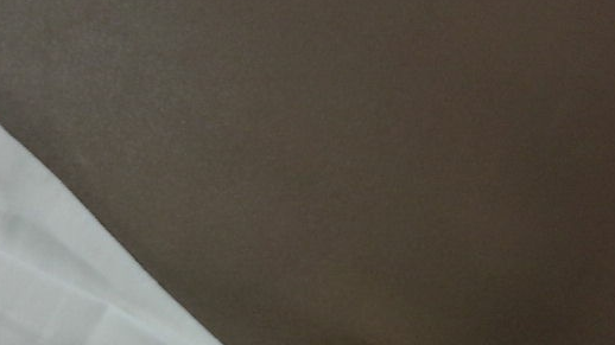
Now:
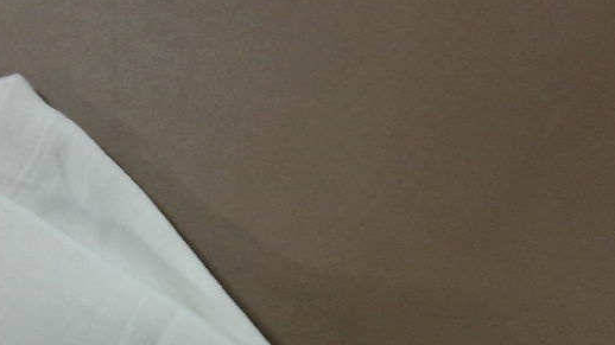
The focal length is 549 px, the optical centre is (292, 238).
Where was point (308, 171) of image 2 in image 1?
[270, 175]
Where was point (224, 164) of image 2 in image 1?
[172, 167]
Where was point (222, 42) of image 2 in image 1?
[173, 29]
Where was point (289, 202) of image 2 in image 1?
[247, 211]
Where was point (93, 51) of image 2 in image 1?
[23, 41]
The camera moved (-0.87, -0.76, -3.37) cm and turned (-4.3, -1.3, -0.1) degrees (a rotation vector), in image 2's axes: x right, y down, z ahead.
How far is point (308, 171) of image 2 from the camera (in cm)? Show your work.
Same point in image 1: (270, 175)
Lens distortion: small
Without the rotation = (270, 175) rotated by (4.3, 1.3, 0.1) degrees = (282, 133)
Shift in y = 133 − 171 = -38 px
Pixels from centre = 133 − 238 = -105 px
Depth = (focal length × move down − pixels from centre × move ahead) ÷ shift = (549 × (-0.76) − (-105) × (-3.37)) ÷ (-38) = (-417.24 − 353.85) ÷ (-38) = -771.09 ÷ (-38) = 20.3 cm
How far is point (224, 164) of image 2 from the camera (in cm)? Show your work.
Same point in image 1: (172, 167)
Lens distortion: small
Without the rotation = (172, 167) rotated by (4.3, 1.3, 0.1) degrees = (184, 125)
Shift in x = 184 − 224 = -40 px
Pixels from centre = 184 − 292 = -108 px
Depth = (focal length × move right − pixels from centre × move ahead) ÷ shift = (549 × (-0.87) − (-108) × (-3.37)) ÷ (-40) = (-477.63 − 363.96) ÷ (-40) = -841.59 ÷ (-40) = 21.0 cm
